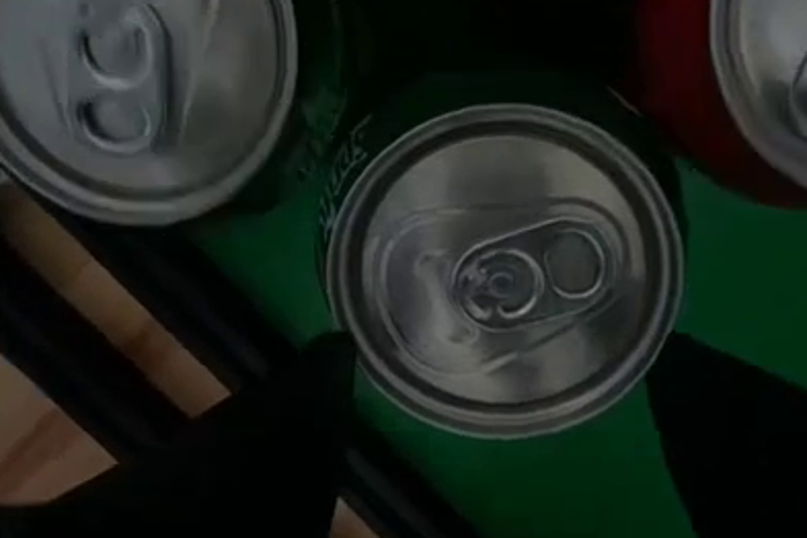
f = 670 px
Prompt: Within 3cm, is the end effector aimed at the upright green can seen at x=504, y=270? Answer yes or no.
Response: yes

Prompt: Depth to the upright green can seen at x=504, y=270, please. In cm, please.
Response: around 10.6cm

